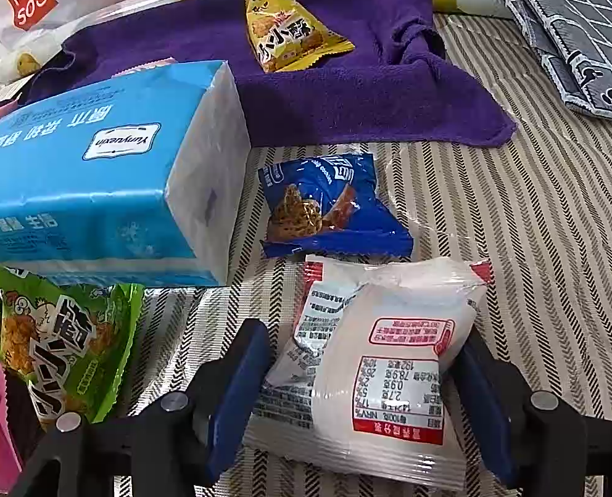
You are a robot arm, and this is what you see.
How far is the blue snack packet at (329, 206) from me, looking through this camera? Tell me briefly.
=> 13.9 centimeters, roughly.
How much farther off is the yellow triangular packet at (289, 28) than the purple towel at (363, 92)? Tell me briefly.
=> By about 5.2 centimeters.
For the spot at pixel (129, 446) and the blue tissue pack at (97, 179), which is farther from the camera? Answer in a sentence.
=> The blue tissue pack at (97, 179) is further.
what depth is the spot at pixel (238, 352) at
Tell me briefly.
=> Estimated at 9.9 centimeters.
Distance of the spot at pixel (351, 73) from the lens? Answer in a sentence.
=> The spot at pixel (351, 73) sits about 16.4 centimeters away.
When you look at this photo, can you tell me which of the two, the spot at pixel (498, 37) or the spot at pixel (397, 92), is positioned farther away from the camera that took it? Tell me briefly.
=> The spot at pixel (498, 37), I'd say.
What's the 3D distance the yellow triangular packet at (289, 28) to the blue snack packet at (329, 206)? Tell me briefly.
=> Looks like 15.5 centimeters.
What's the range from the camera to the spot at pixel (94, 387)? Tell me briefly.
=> Maybe 11.2 centimeters.
